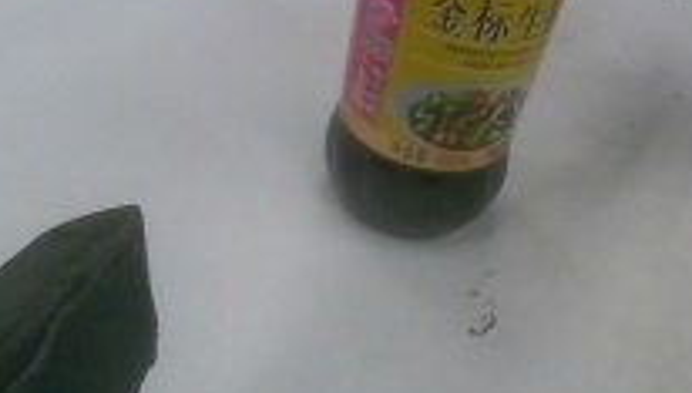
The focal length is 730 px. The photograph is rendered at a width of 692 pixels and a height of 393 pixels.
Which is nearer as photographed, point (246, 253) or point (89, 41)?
point (246, 253)

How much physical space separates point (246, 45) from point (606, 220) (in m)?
0.174

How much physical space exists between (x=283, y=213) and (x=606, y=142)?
155 millimetres

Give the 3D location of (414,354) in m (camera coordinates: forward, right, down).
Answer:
(0.223, 0.021, 0.048)

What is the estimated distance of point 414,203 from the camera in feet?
0.791

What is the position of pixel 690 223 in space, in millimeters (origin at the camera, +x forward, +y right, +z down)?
(290, 140, 11)

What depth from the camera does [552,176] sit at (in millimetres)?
298

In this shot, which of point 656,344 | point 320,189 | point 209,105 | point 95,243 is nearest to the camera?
point 95,243

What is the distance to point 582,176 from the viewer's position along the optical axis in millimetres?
301

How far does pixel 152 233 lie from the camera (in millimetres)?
243

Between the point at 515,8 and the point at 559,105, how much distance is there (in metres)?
0.154

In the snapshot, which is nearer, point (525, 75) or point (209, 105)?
point (525, 75)

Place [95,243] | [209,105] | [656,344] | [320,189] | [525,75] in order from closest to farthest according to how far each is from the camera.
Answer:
[95,243]
[525,75]
[656,344]
[320,189]
[209,105]

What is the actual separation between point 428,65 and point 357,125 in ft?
0.120

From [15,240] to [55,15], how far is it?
134 mm

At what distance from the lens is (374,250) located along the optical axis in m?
0.252

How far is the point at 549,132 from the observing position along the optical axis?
0.320 meters

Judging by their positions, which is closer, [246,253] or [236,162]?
[246,253]

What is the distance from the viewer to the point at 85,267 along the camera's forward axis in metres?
0.079

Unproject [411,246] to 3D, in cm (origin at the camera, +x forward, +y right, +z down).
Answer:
(25.6, 2.3, 1.8)

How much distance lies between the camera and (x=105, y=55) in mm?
310

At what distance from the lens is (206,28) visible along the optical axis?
1.106 feet

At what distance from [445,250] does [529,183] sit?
0.059 meters
